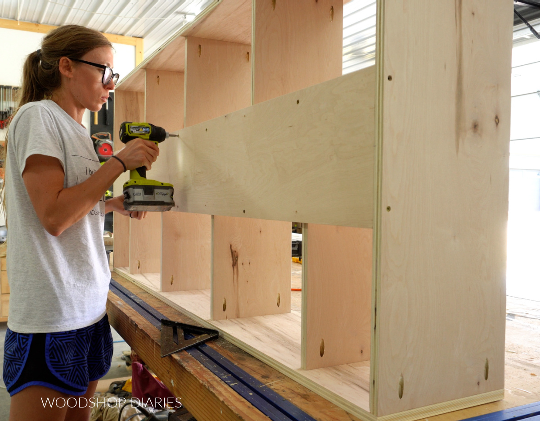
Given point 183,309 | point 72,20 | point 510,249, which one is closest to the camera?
point 183,309

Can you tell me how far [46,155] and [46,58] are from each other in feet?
1.22

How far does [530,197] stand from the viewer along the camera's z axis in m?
11.7

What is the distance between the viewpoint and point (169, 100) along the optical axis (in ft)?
7.59

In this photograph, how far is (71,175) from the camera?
116cm

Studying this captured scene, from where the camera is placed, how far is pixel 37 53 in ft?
4.19

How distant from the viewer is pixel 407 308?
88 cm

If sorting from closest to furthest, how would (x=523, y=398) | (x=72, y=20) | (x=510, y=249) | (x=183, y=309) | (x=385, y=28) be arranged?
(x=385, y=28), (x=523, y=398), (x=183, y=309), (x=72, y=20), (x=510, y=249)

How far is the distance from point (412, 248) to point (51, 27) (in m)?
5.72

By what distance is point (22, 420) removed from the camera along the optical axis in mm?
1040

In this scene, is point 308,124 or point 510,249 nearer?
point 308,124

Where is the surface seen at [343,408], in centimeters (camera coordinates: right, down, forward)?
(15, 42, 94)

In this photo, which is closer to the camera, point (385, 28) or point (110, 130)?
point (385, 28)

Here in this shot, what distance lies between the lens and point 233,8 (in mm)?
1541

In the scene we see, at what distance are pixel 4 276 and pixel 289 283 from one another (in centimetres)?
330

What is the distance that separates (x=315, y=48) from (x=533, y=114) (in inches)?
258

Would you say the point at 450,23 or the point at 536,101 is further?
the point at 536,101

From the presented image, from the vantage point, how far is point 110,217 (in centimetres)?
524

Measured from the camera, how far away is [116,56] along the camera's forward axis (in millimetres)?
5723

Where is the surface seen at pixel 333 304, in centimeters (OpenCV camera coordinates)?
(17, 25, 117)

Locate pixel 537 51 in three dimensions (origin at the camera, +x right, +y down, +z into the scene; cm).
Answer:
(271, -161, 450)

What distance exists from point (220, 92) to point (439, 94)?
1161 mm

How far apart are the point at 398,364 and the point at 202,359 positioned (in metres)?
0.59
